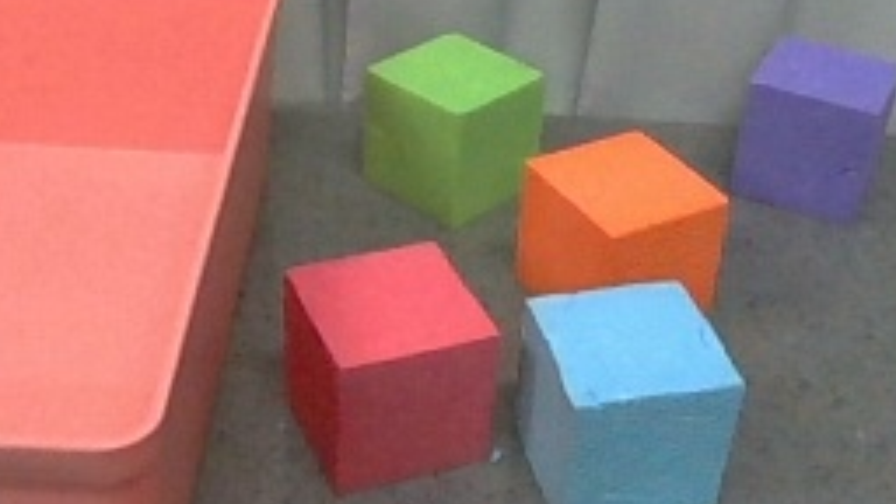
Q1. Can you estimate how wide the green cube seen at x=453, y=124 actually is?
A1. 3.2 in

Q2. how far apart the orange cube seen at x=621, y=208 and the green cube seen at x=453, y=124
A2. 3.9 in

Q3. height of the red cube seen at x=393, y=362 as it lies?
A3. 2.5 in

